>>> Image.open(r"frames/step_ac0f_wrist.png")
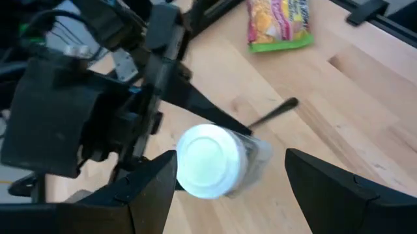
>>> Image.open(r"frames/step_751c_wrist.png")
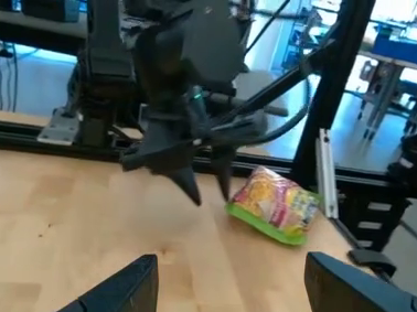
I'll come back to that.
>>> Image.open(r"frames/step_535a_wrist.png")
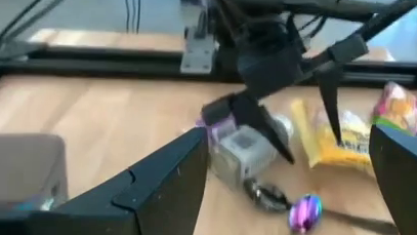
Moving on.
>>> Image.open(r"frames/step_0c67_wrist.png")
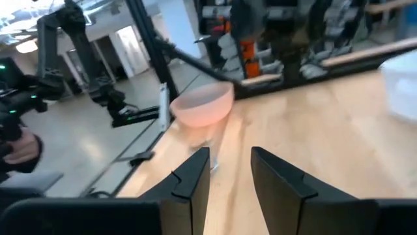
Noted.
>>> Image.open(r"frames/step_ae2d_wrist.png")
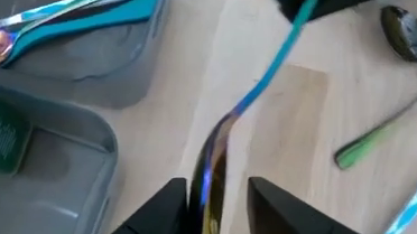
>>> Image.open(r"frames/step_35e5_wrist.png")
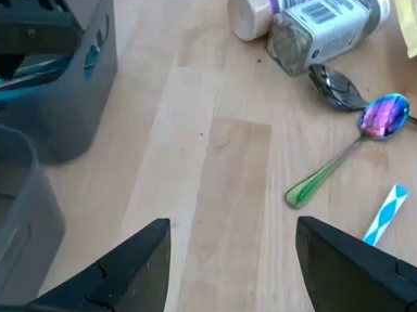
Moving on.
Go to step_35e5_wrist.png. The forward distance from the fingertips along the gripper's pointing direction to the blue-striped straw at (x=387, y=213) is 12 centimeters.
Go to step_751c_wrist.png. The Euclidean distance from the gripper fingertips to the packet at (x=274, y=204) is 37 centimeters.
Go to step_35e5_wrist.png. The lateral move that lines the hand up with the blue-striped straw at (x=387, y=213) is 12 centimeters to the right.
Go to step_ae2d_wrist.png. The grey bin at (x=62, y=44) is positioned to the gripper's left.
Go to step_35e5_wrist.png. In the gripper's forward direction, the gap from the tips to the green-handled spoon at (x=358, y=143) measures 17 centimeters.
